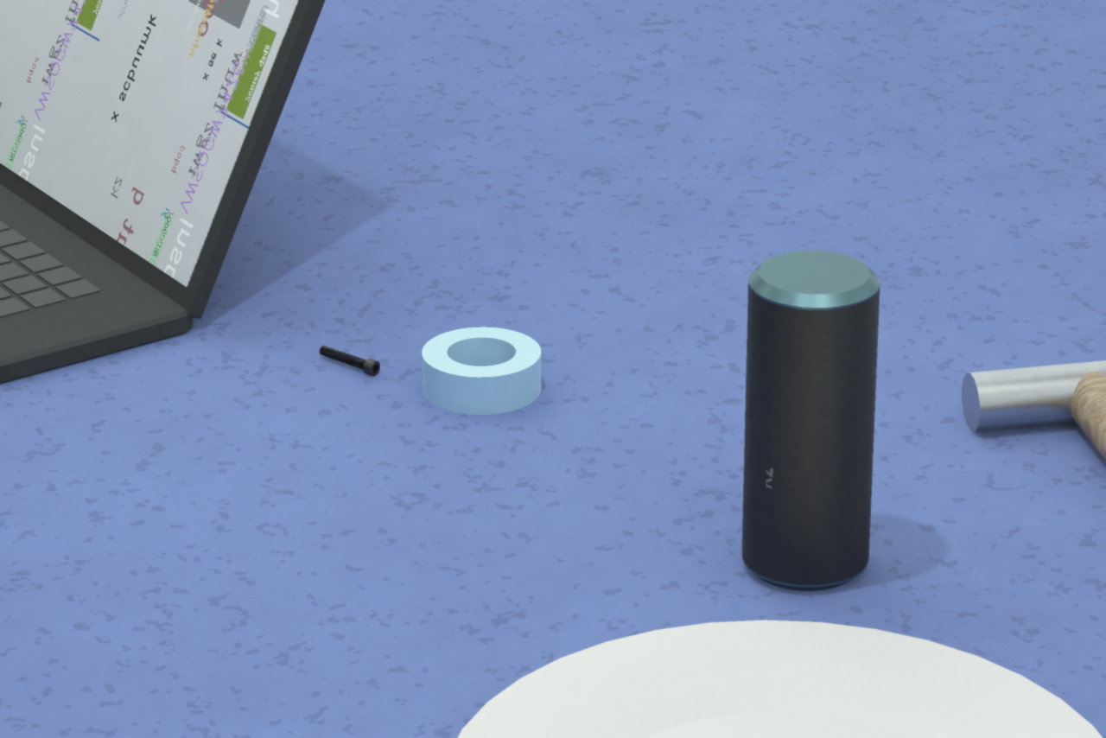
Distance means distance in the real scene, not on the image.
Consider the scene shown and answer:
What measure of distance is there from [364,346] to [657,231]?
0.658 feet

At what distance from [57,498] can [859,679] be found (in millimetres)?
378

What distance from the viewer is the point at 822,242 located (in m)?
1.832

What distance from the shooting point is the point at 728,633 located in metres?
1.438

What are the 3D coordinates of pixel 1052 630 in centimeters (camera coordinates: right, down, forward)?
(20.2, 10.6, 146.9)

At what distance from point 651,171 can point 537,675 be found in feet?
1.845

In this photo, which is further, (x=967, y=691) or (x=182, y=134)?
(x=182, y=134)

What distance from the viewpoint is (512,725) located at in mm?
1376

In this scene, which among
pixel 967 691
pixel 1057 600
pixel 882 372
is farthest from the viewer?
pixel 882 372

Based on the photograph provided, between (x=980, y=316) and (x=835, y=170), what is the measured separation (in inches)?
7.76

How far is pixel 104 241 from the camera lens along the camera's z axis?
179.1 cm

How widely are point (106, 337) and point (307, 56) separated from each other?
41.6 centimetres

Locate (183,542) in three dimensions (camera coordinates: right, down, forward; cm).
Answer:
(-15.7, 7.3, 153.9)

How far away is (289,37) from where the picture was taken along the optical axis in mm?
1710

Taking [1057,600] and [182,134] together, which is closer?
[1057,600]

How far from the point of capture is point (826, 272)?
146.2cm

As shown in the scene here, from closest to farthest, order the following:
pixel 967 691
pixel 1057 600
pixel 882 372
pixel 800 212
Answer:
pixel 967 691
pixel 1057 600
pixel 882 372
pixel 800 212

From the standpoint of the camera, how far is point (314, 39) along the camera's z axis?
2.106 m

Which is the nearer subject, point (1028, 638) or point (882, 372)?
point (1028, 638)

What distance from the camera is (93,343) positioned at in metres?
1.701

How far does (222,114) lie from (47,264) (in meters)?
0.120

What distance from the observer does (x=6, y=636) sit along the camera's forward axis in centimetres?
146.5

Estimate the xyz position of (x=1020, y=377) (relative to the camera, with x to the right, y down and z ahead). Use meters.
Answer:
(0.210, 0.004, 1.627)
